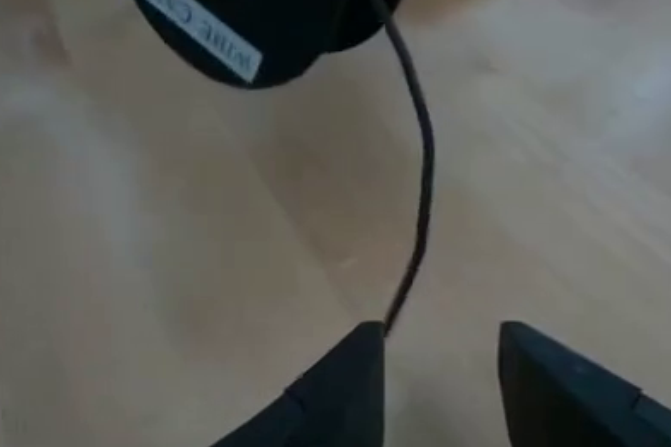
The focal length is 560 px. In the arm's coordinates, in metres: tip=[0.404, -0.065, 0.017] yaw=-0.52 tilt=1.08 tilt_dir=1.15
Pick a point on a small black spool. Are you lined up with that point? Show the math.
Small black spool: at (254, 5)
Where the gripper would land if it went straight down: (452, 388)
Offset right in the picture ≈ -0.034 m
Offset up in the picture ≈ 0.066 m
Picture right, in the arm's axes = (cos(yaw), sin(yaw)) = (cos(-0.52), sin(-0.52)) = (0.868, -0.497)
Picture up, in the arm's axes = (-sin(yaw), cos(yaw)) = (0.497, 0.868)
Move = offset right × picture right + offset up × picture up = -0.034 × (0.868, -0.497) + 0.066 × (0.497, 0.868) = (0.003, 0.074) m
New position = tip + move = (0.404, -0.065) + (0.003, 0.074) = (0.407, 0.009) m
Length of the move = √(0.003² + 0.074²) = 0.074 m
Lined up (within 0.02 m)? 0.074 ≥ 0.02, so no
